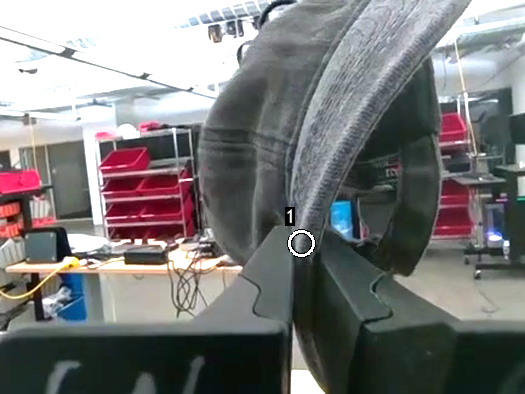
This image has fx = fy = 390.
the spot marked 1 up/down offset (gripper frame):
up 10 millimetres
